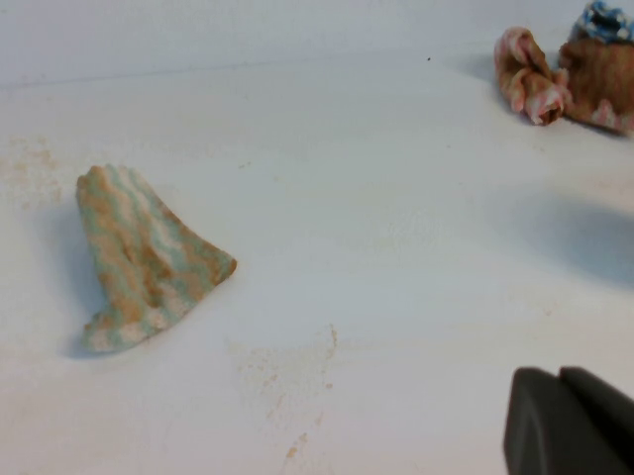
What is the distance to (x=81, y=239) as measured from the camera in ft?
1.19

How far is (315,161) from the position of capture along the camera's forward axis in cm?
42.1

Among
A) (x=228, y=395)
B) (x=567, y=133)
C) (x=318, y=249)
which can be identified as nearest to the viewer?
(x=228, y=395)

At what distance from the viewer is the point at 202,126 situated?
0.45 meters

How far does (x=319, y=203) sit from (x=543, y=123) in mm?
195

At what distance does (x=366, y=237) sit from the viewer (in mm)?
366

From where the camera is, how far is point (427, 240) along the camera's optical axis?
1.194ft

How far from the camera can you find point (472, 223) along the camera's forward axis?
1.235 ft

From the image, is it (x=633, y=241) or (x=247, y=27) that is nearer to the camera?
(x=633, y=241)

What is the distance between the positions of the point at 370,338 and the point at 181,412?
0.330 feet

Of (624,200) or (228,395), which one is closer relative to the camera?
(228,395)

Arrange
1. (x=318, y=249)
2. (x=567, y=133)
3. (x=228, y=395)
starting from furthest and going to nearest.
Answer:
(x=567, y=133) > (x=318, y=249) > (x=228, y=395)

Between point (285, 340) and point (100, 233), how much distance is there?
0.400 feet

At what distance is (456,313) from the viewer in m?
0.32

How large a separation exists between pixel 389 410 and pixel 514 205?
0.18 m

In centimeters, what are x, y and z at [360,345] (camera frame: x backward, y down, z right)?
(-30.8, 5.2, 2.6)

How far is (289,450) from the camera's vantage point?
0.27 meters

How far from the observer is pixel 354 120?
460 mm

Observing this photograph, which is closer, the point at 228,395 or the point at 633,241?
the point at 228,395

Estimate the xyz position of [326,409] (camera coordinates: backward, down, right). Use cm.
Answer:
(-28.2, 7.8, 0.8)

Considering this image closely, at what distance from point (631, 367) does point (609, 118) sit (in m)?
0.22

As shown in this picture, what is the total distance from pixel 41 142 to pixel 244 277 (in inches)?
8.13

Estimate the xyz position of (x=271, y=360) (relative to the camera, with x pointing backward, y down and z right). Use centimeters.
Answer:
(-30.0, 5.9, -1.9)
